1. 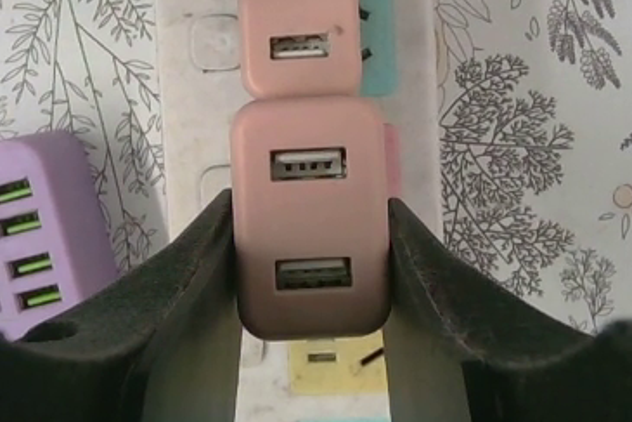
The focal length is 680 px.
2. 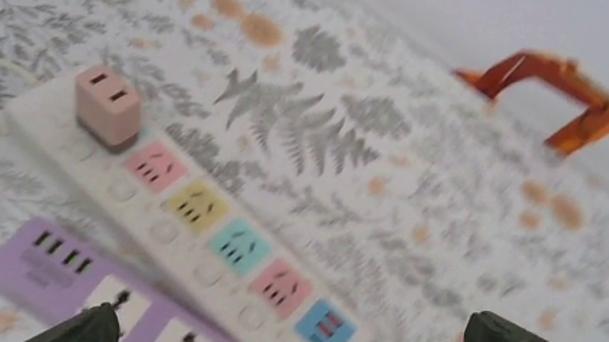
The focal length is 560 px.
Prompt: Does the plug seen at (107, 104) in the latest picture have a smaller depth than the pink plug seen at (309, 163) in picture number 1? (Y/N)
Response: N

